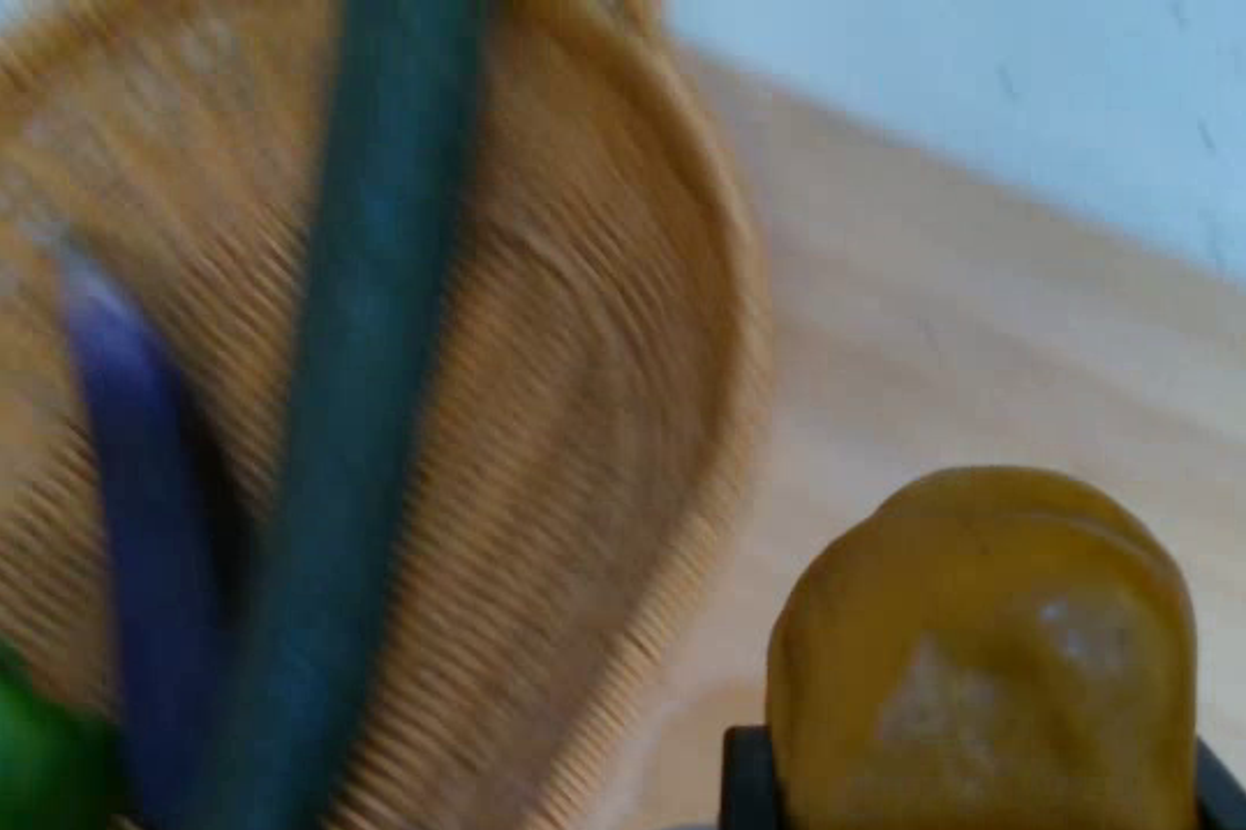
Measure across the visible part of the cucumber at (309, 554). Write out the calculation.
Real size ≈ 3.1 cm
Opposite edges: (262, 545), (389, 571)
Apparent size = √((389 - 262)² + (571 - 545)²) = 130 px
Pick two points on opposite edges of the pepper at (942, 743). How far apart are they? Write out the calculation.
Real size ≈ 4.5 cm
Opposite edges: (776, 747), (1194, 738)
Apparent size = √((1194 - 776)² + (747 - 738)²) = 418 px
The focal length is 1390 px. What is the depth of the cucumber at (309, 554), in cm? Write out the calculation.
Distance = focal length × real size / apparent size = 1390 × 3.1 / 130 = 33.1 cm
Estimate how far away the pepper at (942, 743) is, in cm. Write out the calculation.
Distance = focal length × real size / apparent size = 1390 × 4.5 / 418 = 15.0 cm
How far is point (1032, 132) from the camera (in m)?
0.430
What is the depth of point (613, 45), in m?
0.391
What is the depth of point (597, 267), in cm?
41.6
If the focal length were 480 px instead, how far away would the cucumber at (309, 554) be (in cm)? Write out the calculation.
Distance = focal length × real size / apparent size = 480 × 3.1 / 130 = 11.4 cm
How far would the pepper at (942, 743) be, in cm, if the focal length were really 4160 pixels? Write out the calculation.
Distance = focal length × real size / apparent size = 4160 × 4.5 / 418 = 44.8 cm
